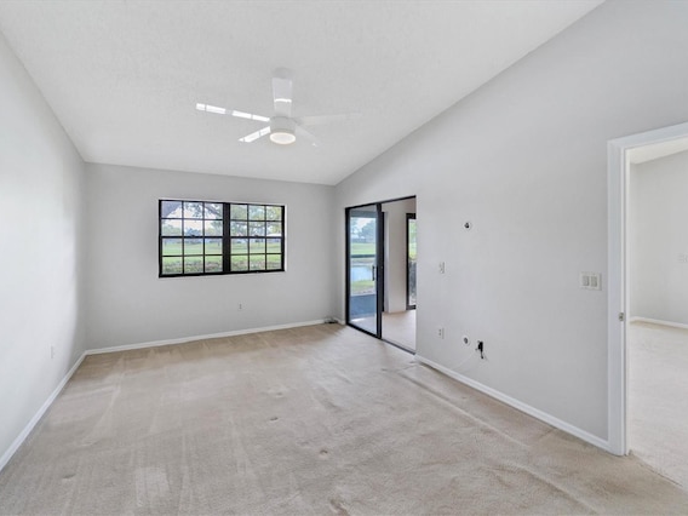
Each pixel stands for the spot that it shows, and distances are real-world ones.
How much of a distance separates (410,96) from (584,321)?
8.49ft

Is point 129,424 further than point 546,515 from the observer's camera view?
Yes

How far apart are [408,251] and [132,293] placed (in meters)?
5.27

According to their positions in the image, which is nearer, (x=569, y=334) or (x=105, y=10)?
(x=105, y=10)

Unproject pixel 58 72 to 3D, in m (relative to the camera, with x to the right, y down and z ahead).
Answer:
(-2.28, -1.48, 2.50)

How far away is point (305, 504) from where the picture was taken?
1832mm

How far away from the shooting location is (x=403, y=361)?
415 centimetres

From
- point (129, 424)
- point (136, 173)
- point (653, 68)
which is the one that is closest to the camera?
point (653, 68)

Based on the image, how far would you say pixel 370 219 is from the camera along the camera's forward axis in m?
5.61

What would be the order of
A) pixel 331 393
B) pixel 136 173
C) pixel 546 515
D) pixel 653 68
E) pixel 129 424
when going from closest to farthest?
1. pixel 546 515
2. pixel 653 68
3. pixel 129 424
4. pixel 331 393
5. pixel 136 173

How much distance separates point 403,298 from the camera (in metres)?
7.25

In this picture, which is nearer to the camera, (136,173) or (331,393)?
(331,393)

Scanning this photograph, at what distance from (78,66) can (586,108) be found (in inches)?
155

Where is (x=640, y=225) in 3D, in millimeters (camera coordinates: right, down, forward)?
(5143, -557, 5782)

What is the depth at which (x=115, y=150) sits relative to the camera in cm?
397

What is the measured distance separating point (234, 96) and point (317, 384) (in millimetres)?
3005

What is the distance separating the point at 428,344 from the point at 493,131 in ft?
8.22

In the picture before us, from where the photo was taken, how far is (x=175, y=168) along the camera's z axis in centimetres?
469

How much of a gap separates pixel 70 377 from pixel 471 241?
466 cm

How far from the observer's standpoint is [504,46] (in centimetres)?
277

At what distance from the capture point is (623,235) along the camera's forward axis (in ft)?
7.72

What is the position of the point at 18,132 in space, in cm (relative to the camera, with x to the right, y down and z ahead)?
(-240, -92, 230)

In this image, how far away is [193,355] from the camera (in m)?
4.30
